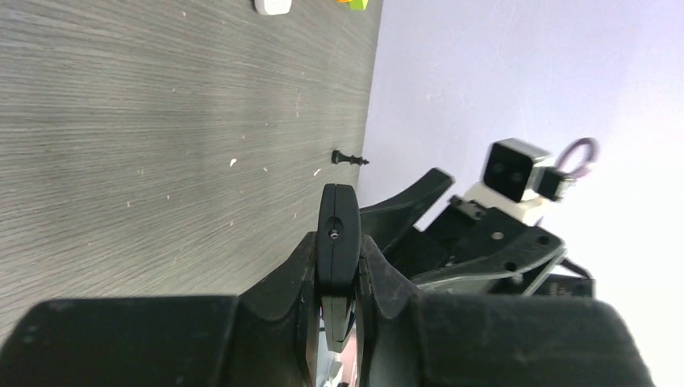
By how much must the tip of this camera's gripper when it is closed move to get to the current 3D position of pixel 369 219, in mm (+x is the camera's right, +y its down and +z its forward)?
(23, 0, 103)

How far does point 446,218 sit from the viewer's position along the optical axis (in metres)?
0.296

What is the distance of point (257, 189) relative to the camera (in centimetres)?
38.6

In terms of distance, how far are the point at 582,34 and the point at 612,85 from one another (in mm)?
117

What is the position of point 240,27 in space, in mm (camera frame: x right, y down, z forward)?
(-89, -147, 304)

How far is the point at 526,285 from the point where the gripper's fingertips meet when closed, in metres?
0.147

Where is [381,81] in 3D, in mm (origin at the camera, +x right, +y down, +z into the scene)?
(91, -256, 792)

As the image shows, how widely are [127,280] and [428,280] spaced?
0.202 meters

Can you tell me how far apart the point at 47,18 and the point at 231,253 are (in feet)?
0.804

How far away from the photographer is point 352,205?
11.3 centimetres

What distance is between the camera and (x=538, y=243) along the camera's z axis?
0.743 feet

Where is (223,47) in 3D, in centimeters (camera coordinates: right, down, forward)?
(-9.8, -12.2, 28.8)

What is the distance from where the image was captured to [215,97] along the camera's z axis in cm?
29.1

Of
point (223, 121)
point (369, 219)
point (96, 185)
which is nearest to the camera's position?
point (96, 185)

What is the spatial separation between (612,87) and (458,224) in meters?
0.629

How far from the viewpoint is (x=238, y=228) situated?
1.190 ft

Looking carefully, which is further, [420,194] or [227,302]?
[420,194]

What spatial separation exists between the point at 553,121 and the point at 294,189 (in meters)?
0.575

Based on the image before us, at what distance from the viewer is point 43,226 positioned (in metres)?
0.180

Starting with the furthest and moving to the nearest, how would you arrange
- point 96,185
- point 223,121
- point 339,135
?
point 339,135 → point 223,121 → point 96,185

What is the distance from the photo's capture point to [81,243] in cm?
20.1

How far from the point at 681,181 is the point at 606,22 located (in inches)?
13.56

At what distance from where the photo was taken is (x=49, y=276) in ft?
0.616

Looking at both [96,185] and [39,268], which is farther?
[96,185]

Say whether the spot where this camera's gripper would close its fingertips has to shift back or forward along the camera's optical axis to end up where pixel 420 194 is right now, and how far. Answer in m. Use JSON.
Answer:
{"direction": "forward", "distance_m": 0.131}

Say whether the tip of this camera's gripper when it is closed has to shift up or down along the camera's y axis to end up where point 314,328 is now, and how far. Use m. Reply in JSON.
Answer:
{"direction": "down", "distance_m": 0.020}

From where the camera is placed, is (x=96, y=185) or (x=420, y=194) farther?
(x=420, y=194)
